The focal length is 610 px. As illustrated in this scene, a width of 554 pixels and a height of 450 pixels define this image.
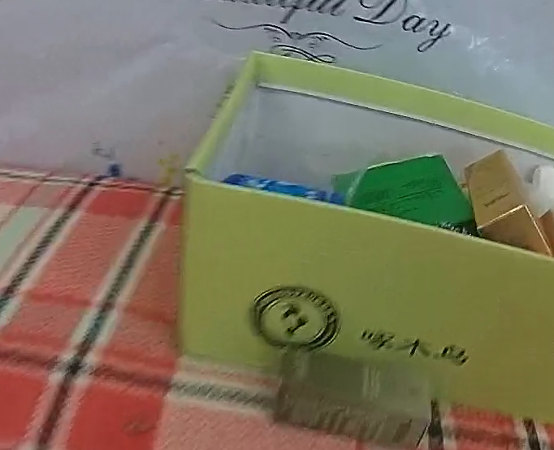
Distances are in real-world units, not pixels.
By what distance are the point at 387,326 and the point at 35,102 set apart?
0.275 m

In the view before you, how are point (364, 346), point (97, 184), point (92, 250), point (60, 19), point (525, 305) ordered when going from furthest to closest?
point (97, 184), point (60, 19), point (92, 250), point (364, 346), point (525, 305)

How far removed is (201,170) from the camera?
0.210 m

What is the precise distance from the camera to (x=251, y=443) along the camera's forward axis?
0.218 metres

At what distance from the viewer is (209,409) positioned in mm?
229

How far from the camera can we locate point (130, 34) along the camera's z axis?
34.7cm

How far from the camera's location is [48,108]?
1.225ft

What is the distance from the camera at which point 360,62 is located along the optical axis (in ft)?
1.146

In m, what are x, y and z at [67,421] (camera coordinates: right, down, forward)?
(-0.081, 0.072, 0.212)

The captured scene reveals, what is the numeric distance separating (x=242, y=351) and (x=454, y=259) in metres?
0.095

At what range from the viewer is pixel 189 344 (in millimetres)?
247

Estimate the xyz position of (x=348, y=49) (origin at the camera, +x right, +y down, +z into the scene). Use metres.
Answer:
(0.041, -0.105, 0.346)

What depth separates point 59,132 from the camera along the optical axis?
382 millimetres

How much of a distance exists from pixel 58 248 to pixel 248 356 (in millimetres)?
125

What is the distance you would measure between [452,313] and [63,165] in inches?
11.13

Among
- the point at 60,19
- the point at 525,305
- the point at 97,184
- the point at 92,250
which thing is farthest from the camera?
the point at 97,184

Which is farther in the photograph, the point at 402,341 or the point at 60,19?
the point at 60,19

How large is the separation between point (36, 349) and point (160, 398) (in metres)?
0.061

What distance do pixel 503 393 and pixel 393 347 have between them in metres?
0.057

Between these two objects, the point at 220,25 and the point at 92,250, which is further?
the point at 220,25

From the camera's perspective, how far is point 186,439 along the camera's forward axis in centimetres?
21.5

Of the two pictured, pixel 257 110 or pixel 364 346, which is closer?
pixel 364 346

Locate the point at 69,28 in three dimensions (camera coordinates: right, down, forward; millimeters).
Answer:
(-126, -126, 345)
